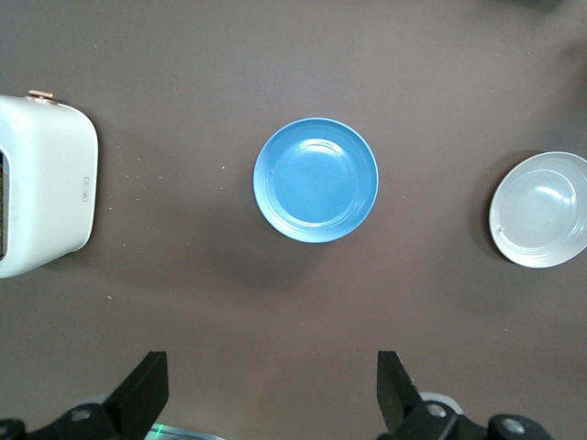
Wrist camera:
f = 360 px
Input: To reach the blue plate located at x=315, y=176, which way would the toaster located at x=48, y=137 need to slide across the image, right or left?
Output: right
Input: Considering only down and up in the image, which one brings the gripper closer to the toaster located at x=48, y=137?
Output: up
Input: Does a 30 centimetres forward stroke of the gripper leave the fingertips short of the blue plate located at x=315, y=176? (Y/N)
Output: Y
